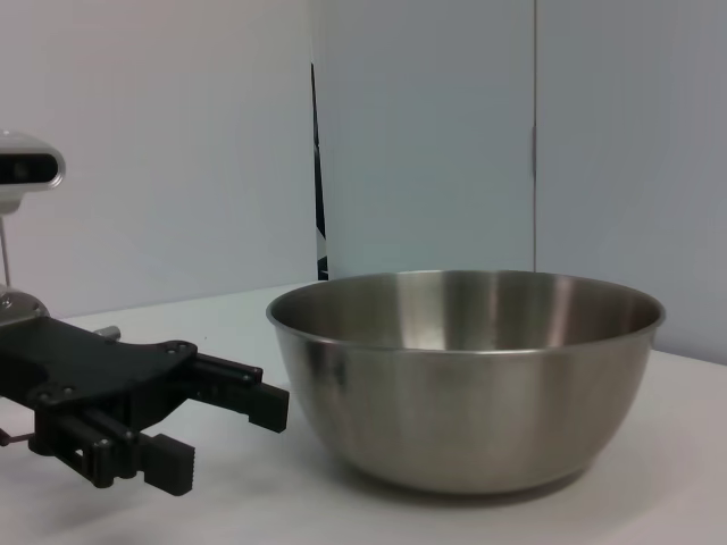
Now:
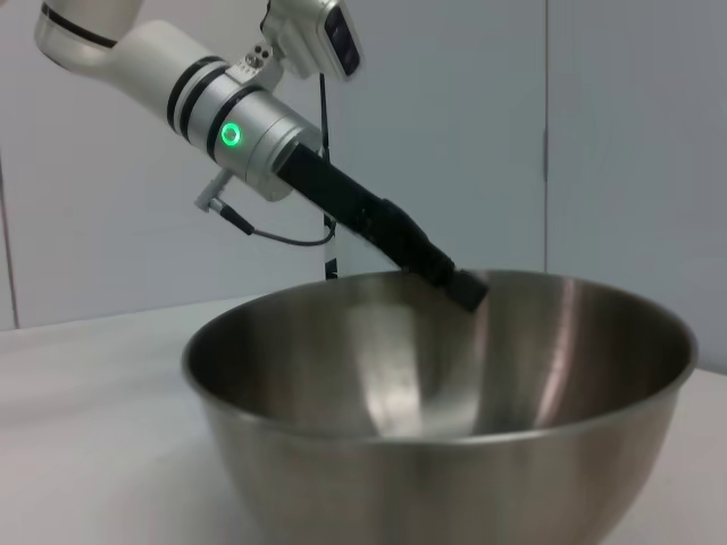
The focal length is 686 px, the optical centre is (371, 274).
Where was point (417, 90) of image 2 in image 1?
[405, 87]
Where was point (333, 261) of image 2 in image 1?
[324, 259]
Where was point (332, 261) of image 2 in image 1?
[323, 259]
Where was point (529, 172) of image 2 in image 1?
[516, 166]
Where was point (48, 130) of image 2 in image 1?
[40, 128]
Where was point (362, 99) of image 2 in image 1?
[351, 96]
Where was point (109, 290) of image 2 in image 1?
[102, 287]
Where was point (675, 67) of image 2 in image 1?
[655, 64]
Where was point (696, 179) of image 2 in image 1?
[677, 173]
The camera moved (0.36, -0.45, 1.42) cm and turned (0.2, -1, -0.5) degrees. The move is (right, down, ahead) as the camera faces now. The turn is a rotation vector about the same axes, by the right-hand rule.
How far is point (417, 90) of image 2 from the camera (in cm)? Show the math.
In image 1: (405, 87)
Lens distortion: small
With the camera's turn undone = (405, 87) rotated by (-0.2, 1, 0.5) degrees = (419, 90)
Shift in x = 419 - 417 = 2 px, too small to triangulate
Estimated depth ≈ 84.7 cm
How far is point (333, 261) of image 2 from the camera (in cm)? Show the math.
In image 1: (324, 259)
Lens distortion: small
With the camera's turn undone = (324, 259) rotated by (-0.2, 1, 0.5) degrees = (336, 261)
Shift in x = 336 - 333 = 3 px, too small to triangulate
Estimated depth ≈ 105.7 cm
